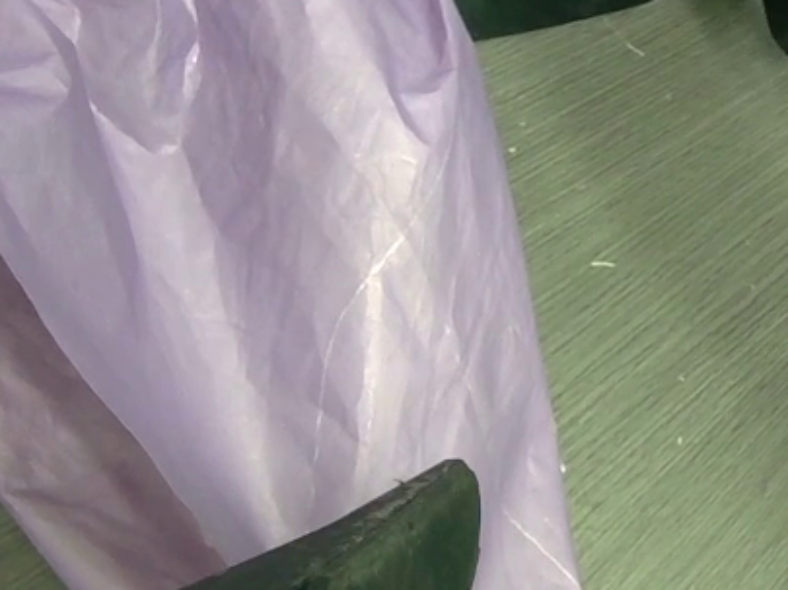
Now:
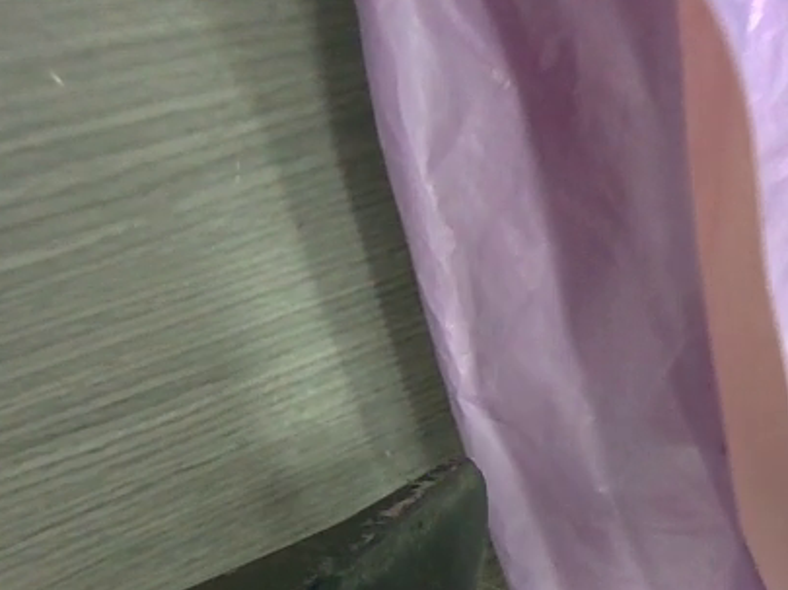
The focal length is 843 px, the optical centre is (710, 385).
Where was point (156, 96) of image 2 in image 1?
out of view
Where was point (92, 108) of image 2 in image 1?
out of view
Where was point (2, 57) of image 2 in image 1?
out of view
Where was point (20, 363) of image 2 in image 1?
out of view
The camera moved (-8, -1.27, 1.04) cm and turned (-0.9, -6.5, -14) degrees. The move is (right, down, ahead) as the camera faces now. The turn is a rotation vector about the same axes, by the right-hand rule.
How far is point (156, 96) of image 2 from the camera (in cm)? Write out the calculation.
Match in image 1: out of view, so can't triangulate
Depth ≈ 16.8 cm
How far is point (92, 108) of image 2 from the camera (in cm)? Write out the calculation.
Match in image 1: out of view, so can't triangulate
Depth ≈ 16.3 cm
